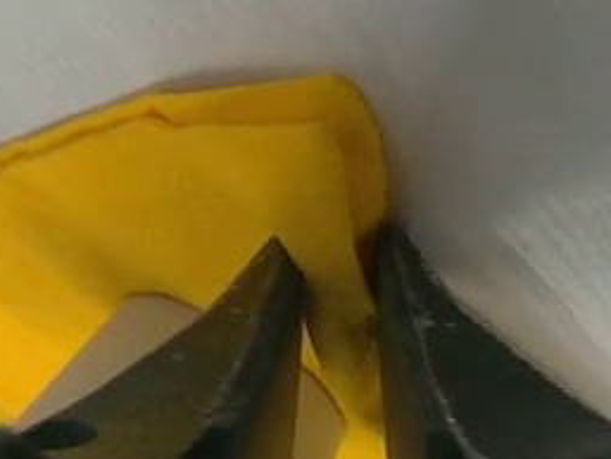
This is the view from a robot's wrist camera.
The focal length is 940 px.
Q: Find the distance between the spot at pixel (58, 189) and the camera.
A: 18.9 cm
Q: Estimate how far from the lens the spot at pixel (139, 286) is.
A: 20.7 cm
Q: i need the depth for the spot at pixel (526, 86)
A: 10.6 cm
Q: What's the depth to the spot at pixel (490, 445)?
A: 7.2 cm
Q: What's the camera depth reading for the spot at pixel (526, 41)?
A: 10.1 cm
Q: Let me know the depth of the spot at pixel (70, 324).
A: 25.5 cm
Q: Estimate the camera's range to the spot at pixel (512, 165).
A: 11.8 cm
